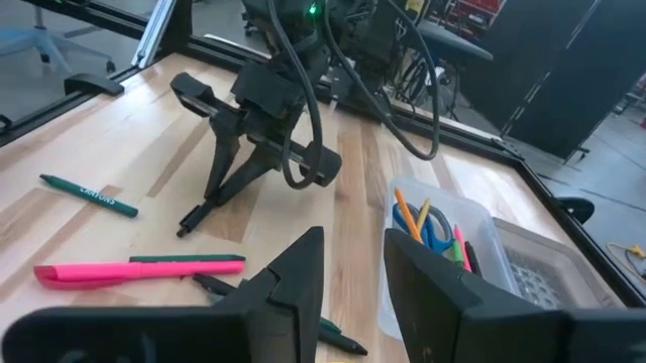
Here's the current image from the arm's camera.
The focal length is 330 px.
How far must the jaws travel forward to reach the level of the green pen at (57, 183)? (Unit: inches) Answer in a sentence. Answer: The fingertips would come level with the green pen at (57, 183) after a forward move of 6.5 inches.
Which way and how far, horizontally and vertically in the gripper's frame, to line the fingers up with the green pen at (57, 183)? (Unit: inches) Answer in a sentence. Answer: Aligning the claw with the green pen at (57, 183) in the tool frame takes 9.5 inches left and 1.6 inches down.
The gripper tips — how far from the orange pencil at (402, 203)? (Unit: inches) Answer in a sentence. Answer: The orange pencil at (402, 203) is located 11.1 inches from the end effector's fingertips.
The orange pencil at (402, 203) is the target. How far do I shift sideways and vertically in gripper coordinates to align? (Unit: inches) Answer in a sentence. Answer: To center the orange pencil at (402, 203) on the tool axis, the gripper moves 3.1 inches right and 3.9 inches down.
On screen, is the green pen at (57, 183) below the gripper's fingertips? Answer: No.
